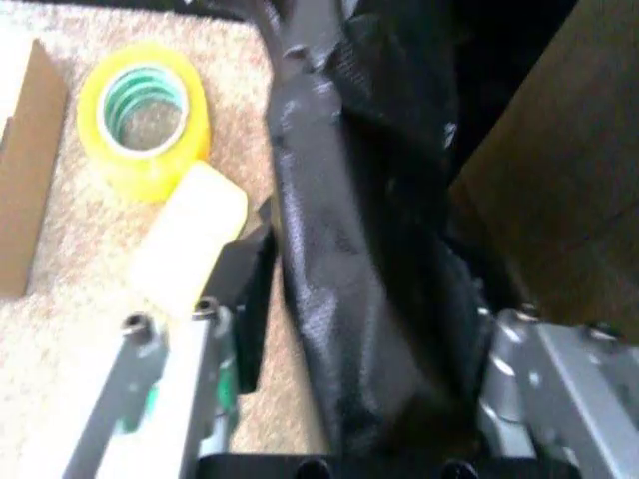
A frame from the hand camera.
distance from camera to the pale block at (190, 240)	32.2 cm
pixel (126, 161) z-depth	31.1 cm
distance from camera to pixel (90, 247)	32.5 cm
